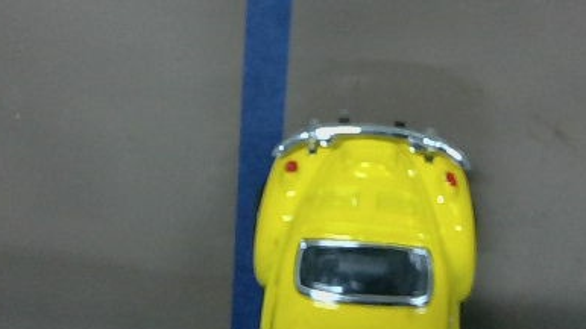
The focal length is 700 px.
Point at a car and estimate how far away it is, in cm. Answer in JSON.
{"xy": [366, 231], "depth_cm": 13.5}
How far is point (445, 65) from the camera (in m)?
0.158
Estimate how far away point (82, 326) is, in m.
0.182
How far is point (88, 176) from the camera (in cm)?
17.1
